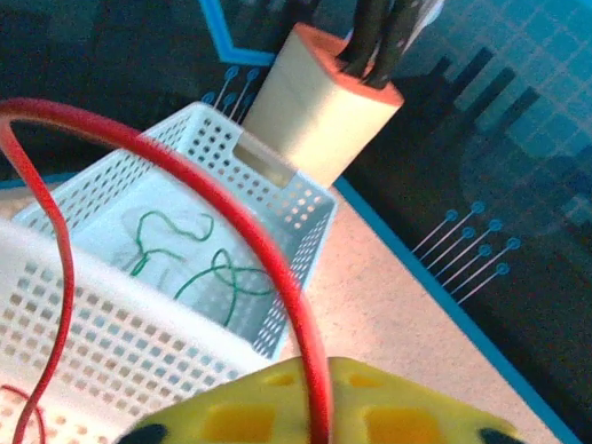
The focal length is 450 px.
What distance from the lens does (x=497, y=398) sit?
1.932 ft

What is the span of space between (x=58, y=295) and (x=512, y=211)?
0.58 meters

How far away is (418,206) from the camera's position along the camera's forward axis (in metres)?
0.72

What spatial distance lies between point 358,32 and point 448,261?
1.301ft

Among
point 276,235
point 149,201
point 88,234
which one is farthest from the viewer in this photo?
point 276,235

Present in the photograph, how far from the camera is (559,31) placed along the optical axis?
1.807 ft

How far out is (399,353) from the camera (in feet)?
1.79

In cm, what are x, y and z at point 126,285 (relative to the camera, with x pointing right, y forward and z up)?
(-10.9, 29.1, -4.1)

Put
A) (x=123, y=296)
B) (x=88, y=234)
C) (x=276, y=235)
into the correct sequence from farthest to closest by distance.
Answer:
1. (x=276, y=235)
2. (x=88, y=234)
3. (x=123, y=296)

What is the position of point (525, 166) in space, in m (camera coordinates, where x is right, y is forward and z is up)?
(0.323, 0.610, 0.078)

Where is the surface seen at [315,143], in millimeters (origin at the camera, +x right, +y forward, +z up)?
(24, 536, 94)

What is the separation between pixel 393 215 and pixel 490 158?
0.609 feet

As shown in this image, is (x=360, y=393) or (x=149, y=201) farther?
(x=149, y=201)

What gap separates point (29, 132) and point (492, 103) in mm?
571

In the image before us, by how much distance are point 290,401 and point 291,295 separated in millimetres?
21

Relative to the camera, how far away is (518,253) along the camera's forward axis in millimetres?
640

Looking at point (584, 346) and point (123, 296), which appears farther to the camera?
point (584, 346)

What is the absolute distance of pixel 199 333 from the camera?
29.7 centimetres

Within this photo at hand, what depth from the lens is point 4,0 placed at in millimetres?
321

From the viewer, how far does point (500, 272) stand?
0.66m

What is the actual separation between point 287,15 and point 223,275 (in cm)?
30.9

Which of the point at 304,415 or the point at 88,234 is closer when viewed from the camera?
the point at 304,415

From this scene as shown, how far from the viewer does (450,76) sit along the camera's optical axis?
2.120 feet
